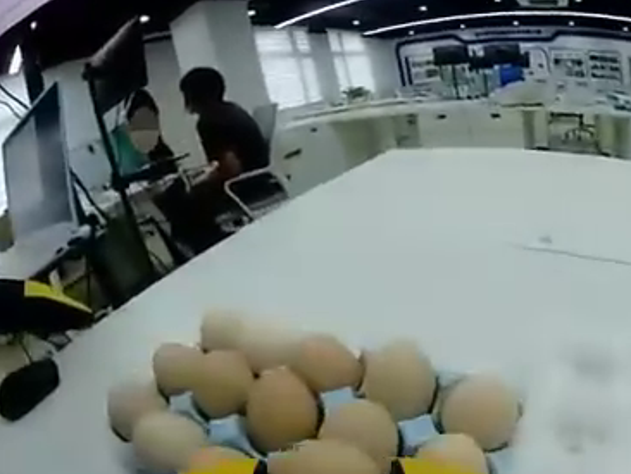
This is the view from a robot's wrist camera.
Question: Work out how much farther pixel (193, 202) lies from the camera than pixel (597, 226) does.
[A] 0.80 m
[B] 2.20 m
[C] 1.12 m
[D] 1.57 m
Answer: [D]

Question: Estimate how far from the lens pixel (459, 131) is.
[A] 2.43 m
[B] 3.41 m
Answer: [A]

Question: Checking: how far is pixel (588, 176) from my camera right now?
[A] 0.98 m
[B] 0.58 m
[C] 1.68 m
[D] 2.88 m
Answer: [B]

